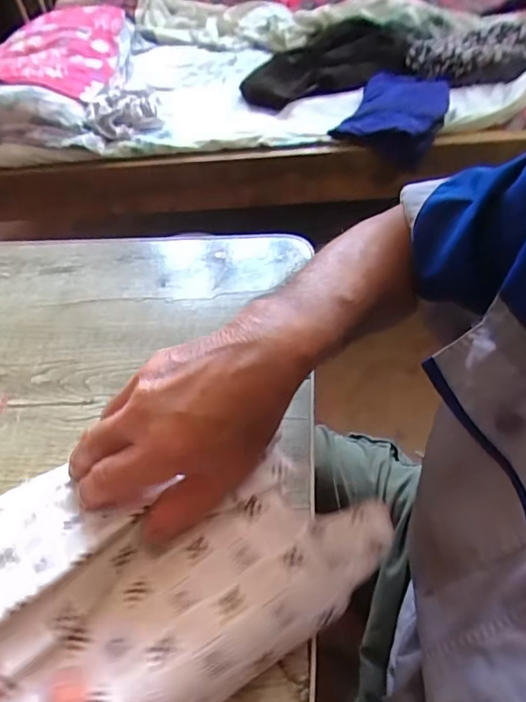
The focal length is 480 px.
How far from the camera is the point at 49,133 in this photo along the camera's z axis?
1036mm

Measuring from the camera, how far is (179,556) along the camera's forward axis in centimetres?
27.7

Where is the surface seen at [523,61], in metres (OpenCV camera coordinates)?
(0.571, -0.635, 1.058)

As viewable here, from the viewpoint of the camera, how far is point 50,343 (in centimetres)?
45.3

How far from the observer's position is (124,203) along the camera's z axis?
3.587 feet

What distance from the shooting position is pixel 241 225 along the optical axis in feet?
3.66

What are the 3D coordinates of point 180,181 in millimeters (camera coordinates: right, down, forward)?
(-175, -361, 1031)

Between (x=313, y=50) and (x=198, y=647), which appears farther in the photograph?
(x=313, y=50)

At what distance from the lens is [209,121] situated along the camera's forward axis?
3.603 feet

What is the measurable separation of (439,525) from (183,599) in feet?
0.63

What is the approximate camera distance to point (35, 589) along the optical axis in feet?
0.86

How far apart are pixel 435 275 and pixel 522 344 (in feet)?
0.28

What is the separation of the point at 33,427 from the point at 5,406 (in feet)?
0.13

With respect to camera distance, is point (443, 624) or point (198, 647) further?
point (443, 624)

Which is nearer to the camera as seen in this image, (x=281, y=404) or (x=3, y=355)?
(x=281, y=404)

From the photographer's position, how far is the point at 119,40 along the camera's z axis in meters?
1.38

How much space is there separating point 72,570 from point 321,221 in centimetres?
95.3

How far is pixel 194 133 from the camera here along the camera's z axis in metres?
1.08

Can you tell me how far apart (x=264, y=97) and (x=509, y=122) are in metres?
0.53

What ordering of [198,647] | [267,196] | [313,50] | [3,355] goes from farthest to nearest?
[313,50]
[267,196]
[3,355]
[198,647]

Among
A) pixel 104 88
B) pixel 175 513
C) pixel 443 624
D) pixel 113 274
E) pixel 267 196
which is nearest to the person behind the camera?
pixel 175 513

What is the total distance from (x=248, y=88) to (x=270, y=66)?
0.402 feet

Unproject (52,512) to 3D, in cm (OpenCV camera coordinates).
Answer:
(-13.1, 10.1, 30.1)
